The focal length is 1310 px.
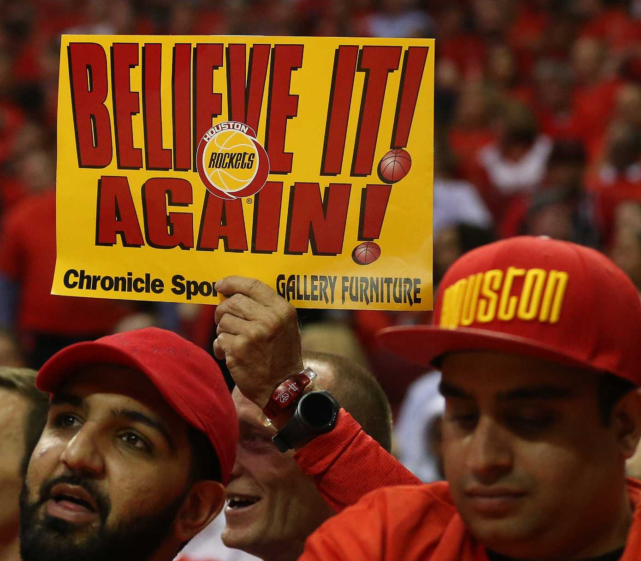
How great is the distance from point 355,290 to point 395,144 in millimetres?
260

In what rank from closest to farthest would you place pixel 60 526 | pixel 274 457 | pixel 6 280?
pixel 60 526
pixel 274 457
pixel 6 280

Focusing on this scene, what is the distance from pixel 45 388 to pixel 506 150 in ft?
18.1

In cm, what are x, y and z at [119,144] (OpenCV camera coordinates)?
(-36, -24, 230)

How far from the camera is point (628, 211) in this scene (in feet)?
18.0

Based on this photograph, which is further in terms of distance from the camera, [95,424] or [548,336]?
[95,424]

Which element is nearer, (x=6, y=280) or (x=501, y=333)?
(x=501, y=333)

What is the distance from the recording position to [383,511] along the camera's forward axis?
1747 millimetres

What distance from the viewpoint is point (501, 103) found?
8274 millimetres

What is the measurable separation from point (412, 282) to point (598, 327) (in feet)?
1.90

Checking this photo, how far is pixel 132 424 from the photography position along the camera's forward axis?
77.9 inches

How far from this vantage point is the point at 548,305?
1.60 meters

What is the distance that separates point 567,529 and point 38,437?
1561 mm

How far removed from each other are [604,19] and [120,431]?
8317mm

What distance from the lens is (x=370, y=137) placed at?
221 centimetres

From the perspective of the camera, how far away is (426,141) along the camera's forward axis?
86.6 inches

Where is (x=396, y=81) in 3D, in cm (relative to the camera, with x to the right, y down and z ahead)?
(13, -34, 221)

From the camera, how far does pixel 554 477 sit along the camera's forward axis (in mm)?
1590

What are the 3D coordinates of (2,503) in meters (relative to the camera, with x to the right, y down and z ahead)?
(-0.67, 0.47, 2.74)

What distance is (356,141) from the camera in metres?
2.22

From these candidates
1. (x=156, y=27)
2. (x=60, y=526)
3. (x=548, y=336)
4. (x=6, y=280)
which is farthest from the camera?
(x=156, y=27)

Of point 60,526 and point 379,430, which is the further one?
point 379,430

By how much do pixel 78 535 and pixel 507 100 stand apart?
6.71 meters
